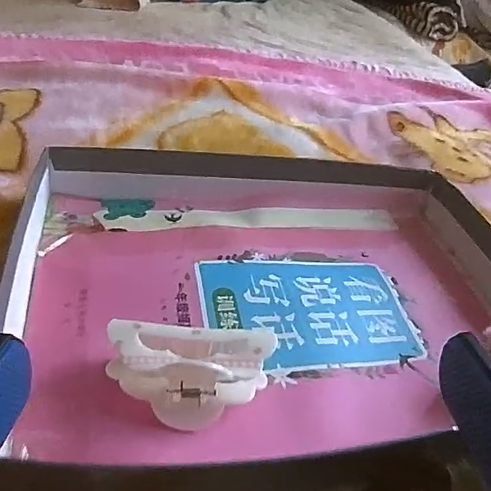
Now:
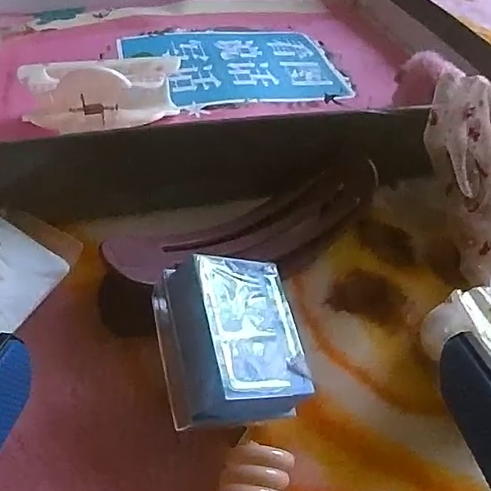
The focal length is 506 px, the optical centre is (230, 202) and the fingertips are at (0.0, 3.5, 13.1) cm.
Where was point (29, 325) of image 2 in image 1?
out of view
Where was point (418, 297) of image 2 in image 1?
out of view
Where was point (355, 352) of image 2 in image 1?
out of view
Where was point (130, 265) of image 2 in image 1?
out of view
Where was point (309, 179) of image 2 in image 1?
[390, 479]
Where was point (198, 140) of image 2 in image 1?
[295, 466]
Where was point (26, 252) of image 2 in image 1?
out of view
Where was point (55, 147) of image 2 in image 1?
[164, 469]
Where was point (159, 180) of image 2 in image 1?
[259, 488]
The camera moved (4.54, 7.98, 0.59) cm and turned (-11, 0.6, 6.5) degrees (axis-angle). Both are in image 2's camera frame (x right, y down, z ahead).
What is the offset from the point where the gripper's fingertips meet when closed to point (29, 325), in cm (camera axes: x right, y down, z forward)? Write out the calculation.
In image 1: out of view, so can't triangulate
Estimated depth ≈ 14.6 cm
Right of the camera ≈ -6.3 cm
Down from the camera ≈ 3.9 cm
Offset = (right, down, depth) − fingertips = (-6.3, 3.9, 14.6) − (0.0, 3.5, 13.1) = (-6.3, 0.4, 1.5) cm
If I closed now, would that point be between the fingertips? no
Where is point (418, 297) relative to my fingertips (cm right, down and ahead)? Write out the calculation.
In image 1: out of view, so can't triangulate
Estimated depth ≈ 16.6 cm
Right of the camera ≈ 6.6 cm
Down from the camera ≈ 3.4 cm
Offset = (right, down, depth) − fingertips = (6.6, 3.4, 16.6) − (0.0, 3.5, 13.1) = (6.6, -0.1, 3.5) cm
If I closed now, would that point be between the fingertips? no
